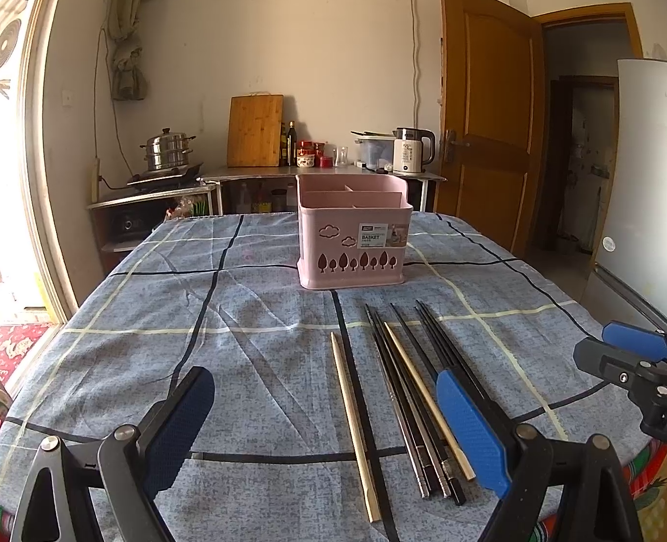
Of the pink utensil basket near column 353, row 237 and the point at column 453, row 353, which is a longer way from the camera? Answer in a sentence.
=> The pink utensil basket near column 353, row 237 is further away.
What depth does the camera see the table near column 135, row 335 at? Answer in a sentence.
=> It's about 0.284 meters away.
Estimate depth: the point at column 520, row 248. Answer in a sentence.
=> I'd say 1.782 meters.
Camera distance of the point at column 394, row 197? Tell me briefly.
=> Estimated at 0.413 meters.
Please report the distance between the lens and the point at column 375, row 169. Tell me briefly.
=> Looks like 1.537 meters.
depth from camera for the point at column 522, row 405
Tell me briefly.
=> Approximately 0.210 meters.
